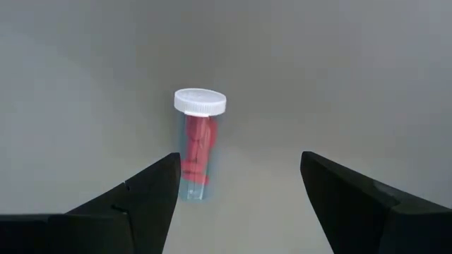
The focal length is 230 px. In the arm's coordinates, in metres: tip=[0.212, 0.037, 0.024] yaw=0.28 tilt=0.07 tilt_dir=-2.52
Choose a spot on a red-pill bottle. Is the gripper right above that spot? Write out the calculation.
Red-pill bottle: at (200, 103)
Spot straight below the gripper: (245, 139)
Offset right in the picture ≈ -0.024 m
Offset up in the picture ≈ 0.026 m
Picture right, in the arm's axes = (cos(yaw), sin(yaw)) = (cos(0.28), sin(0.28)) = (0.961, 0.276)
Picture up, in the arm's axes = (-sin(yaw), cos(yaw)) = (-0.276, 0.961)
Move = offset right × picture right + offset up × picture up = -0.024 × (0.961, 0.276) + 0.026 × (-0.276, 0.961) = (-0.030, 0.018) m
Target = tip + move = (0.212, 0.037) + (-0.030, 0.018) = (0.182, 0.055) m
Distance to move = √((-0.030)² + 0.018²) = 0.035 m
Lined up (within 0.02 m)? 0.035 ≥ 0.02, so no
